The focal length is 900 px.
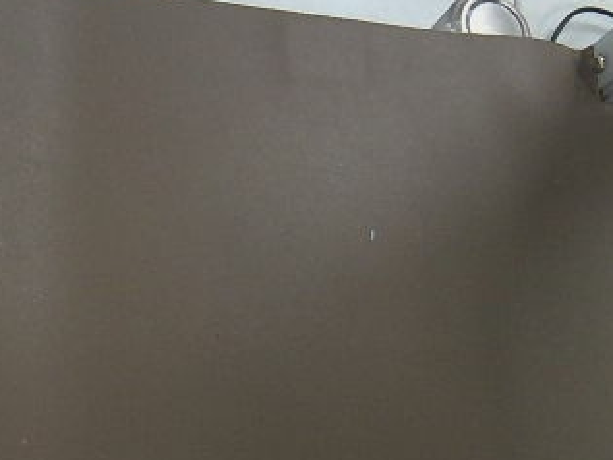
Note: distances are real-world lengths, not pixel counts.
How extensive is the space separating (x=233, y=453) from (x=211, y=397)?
24 millimetres

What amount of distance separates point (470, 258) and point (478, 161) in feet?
0.17

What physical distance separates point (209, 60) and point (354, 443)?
0.598 feet

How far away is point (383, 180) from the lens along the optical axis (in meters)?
0.42

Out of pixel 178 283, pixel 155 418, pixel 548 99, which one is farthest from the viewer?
pixel 548 99

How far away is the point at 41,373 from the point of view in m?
0.34

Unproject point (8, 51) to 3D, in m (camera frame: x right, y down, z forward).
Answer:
(-0.126, -0.076, 0.378)

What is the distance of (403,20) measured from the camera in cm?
59.6

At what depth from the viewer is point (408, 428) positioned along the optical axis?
0.39 m

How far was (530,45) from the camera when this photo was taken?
47.5 centimetres

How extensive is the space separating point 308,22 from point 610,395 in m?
0.23

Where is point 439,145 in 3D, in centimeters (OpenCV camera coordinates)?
(6.3, -4.0, 44.0)

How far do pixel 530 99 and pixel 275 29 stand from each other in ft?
0.45

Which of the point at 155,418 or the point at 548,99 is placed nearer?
the point at 155,418

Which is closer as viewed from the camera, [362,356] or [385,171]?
[362,356]

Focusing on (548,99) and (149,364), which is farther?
(548,99)

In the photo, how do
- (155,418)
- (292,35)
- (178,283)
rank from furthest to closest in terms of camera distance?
(292,35)
(178,283)
(155,418)

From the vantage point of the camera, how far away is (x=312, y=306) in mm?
389

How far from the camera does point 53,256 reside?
35.6cm

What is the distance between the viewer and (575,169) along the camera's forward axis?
1.521 ft

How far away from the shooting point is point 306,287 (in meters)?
0.39

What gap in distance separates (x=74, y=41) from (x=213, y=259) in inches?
4.47

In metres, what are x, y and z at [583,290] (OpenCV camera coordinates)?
(0.132, 0.030, 0.441)
